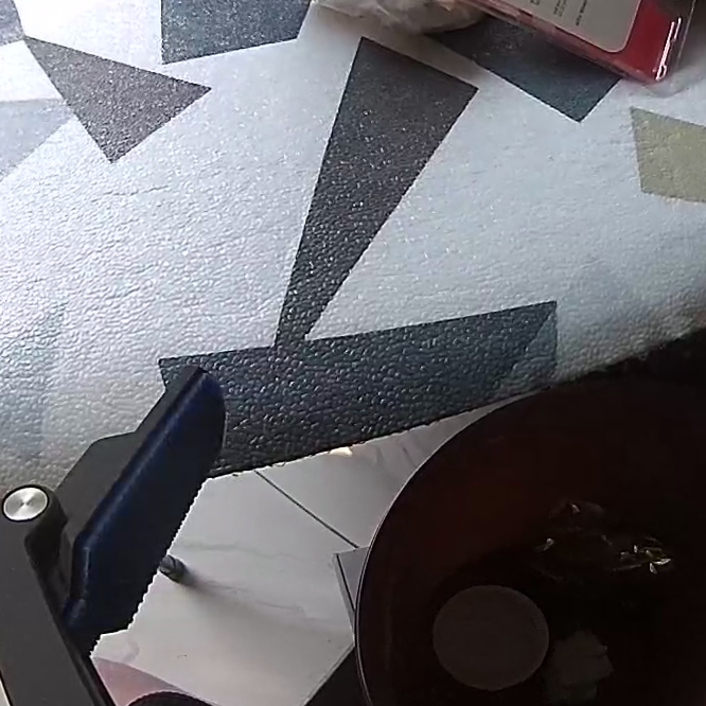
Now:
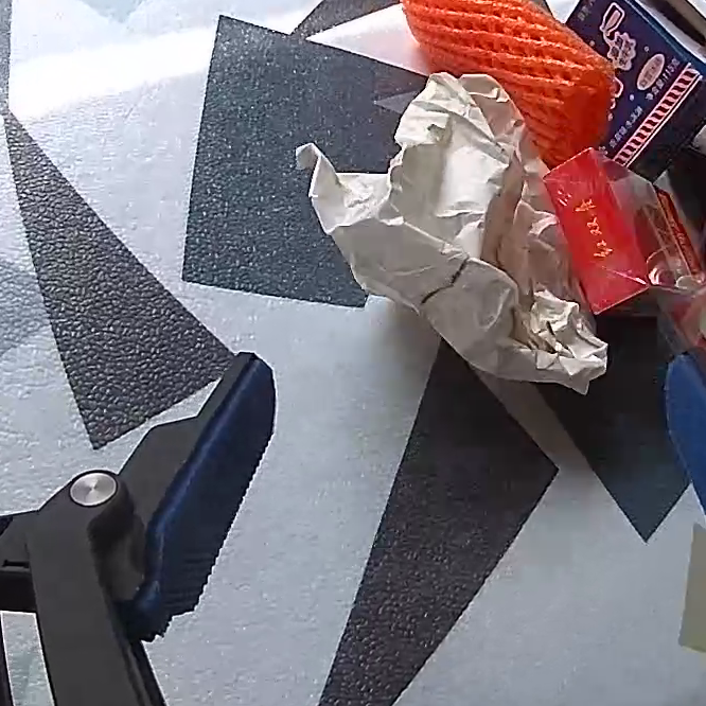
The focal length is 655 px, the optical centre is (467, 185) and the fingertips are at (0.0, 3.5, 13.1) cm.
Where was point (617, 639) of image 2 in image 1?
[571, 193]
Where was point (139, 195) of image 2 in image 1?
[124, 38]
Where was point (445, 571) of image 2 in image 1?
[388, 164]
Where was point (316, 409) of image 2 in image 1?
[268, 98]
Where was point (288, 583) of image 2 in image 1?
[258, 197]
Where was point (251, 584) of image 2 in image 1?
[229, 204]
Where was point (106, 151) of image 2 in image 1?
[97, 28]
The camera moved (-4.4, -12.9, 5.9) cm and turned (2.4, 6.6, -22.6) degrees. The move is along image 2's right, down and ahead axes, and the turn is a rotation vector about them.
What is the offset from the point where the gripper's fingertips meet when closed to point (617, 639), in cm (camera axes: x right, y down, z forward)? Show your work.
Match in image 1: (571, 193)
Lens distortion: too large to triangulate
Depth by eye ≈ 17.4 cm
Right of the camera ≈ 5.0 cm
Down from the camera ≈ 15.0 cm
Offset = (right, down, depth) − fingertips = (5.0, 15.0, 17.4) − (0.0, 3.5, 13.1) = (5.0, 11.5, 4.3) cm
Between the fingers? no
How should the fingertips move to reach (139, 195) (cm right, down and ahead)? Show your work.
Match in image 1: (124, 38)
Lens distortion: too large to triangulate
Depth by eye ≈ 20.8 cm
Right of the camera ≈ -11.4 cm
Down from the camera ≈ 0.3 cm
Offset = (right, down, depth) − fingertips = (-11.4, 0.3, 20.8) − (0.0, 3.5, 13.1) = (-11.4, -3.2, 7.7) cm
Between the fingers? no
